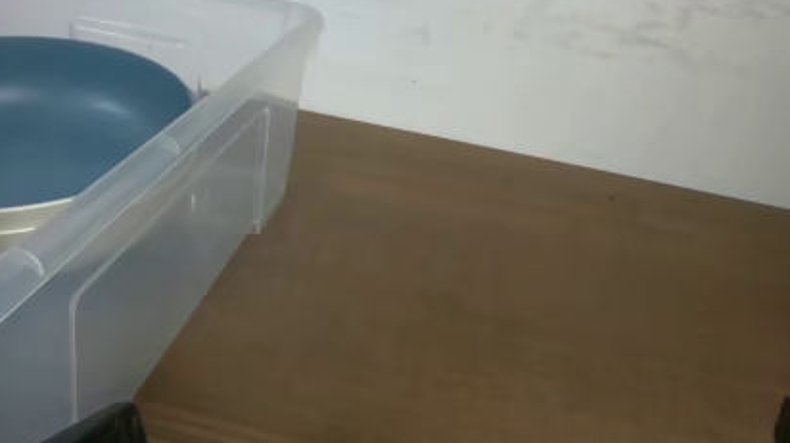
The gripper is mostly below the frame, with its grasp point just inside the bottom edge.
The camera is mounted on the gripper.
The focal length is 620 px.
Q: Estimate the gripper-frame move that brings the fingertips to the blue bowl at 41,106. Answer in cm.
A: left: 28.3, down: 4.2, forward: 34.4
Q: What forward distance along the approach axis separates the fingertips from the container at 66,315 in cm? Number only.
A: 10.1
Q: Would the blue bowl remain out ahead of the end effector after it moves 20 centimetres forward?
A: Yes.
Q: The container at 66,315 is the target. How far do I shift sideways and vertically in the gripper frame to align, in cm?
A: left: 12.8, down: 4.7
